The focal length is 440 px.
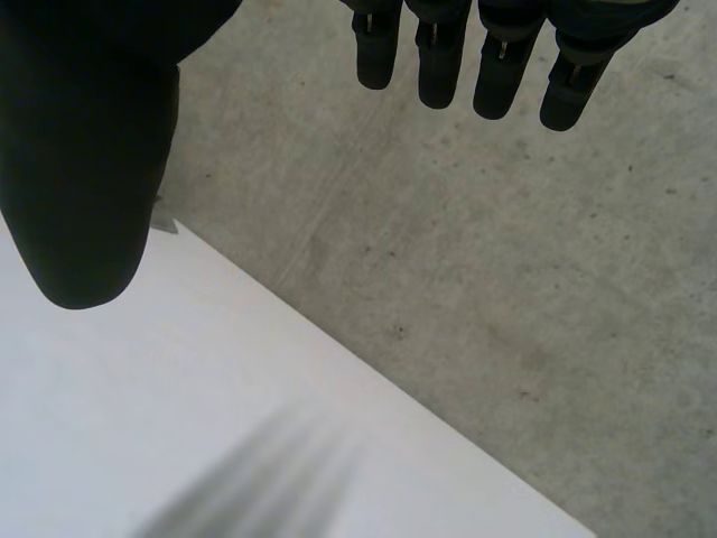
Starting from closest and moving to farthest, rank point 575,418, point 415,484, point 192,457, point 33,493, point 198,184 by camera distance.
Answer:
point 33,493 < point 192,457 < point 415,484 < point 575,418 < point 198,184

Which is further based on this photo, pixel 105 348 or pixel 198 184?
pixel 198 184

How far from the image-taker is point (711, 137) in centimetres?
55.8

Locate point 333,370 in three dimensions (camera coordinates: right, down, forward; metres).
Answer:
(-0.029, 0.145, 0.610)

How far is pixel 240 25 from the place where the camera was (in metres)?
0.732

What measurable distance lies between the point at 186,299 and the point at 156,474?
0.896 ft

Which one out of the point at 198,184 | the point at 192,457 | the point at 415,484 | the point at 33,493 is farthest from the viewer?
the point at 198,184

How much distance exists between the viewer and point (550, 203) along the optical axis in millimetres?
617

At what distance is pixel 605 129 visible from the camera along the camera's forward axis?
59.2 centimetres

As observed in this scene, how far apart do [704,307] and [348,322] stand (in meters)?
0.489

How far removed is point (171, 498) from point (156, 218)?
20.53 inches

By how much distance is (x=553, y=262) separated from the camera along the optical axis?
2.036 ft

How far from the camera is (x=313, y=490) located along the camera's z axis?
379 millimetres

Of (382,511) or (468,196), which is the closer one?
(382,511)

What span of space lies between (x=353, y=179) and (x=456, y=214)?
6.64 inches

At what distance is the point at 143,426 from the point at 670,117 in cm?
69.6

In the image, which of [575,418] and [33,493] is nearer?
[33,493]

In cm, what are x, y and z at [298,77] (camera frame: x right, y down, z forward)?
(-9.0, -30.2, 71.0)

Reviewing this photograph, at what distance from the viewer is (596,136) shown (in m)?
0.595

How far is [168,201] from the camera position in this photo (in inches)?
31.21

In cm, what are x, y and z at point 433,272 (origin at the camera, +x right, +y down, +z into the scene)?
(11.9, 1.2, 67.0)

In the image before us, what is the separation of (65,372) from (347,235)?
17.43 inches

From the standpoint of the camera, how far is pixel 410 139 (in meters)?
0.666
